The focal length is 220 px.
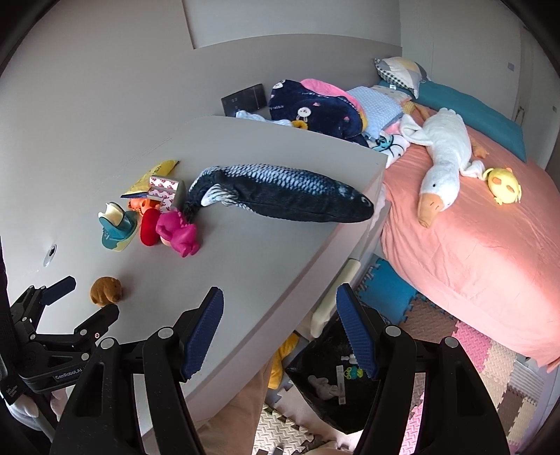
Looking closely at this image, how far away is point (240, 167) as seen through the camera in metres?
0.224

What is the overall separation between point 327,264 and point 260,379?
0.339 metres

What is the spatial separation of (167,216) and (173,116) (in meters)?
0.400

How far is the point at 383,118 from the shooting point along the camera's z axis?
0.707m

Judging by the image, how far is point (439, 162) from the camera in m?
0.602

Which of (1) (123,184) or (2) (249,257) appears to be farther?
(1) (123,184)

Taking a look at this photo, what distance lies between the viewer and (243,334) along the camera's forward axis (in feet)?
0.568

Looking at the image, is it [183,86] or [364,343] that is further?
[183,86]

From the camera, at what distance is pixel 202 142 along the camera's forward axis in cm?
42.1

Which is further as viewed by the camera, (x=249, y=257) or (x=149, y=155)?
(x=149, y=155)

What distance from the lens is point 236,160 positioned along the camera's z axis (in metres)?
0.344

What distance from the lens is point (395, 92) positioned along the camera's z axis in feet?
3.587

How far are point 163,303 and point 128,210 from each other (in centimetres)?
21.8

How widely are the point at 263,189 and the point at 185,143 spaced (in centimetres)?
35.5

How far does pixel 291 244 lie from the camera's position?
0.226 m

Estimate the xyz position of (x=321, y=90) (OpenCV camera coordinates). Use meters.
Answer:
(0.133, -0.463, 0.565)

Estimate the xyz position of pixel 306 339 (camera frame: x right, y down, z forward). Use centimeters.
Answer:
(10.9, 43.2, 81.4)

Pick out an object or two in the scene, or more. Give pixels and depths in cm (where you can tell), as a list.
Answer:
- pink bed (473, 228)
- black trash bag (333, 385): 65.5 cm
- plush goose (443, 158): 60.4 cm
